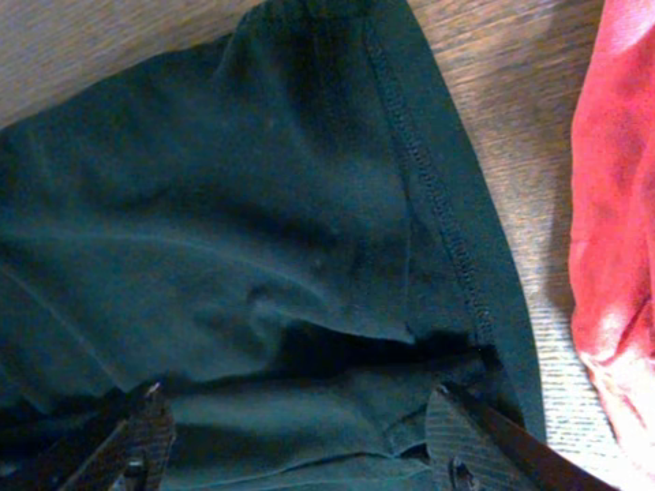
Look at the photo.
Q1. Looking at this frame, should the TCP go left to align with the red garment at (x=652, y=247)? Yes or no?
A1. No

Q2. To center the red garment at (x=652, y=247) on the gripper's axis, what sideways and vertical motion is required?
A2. Right: 0.084 metres; up: 0.028 metres

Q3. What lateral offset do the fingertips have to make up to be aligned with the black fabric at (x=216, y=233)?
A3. Left: 0.036 metres

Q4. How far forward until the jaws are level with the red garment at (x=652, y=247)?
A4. ~0.022 metres

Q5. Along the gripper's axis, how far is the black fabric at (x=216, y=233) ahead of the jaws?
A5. ~0.109 metres

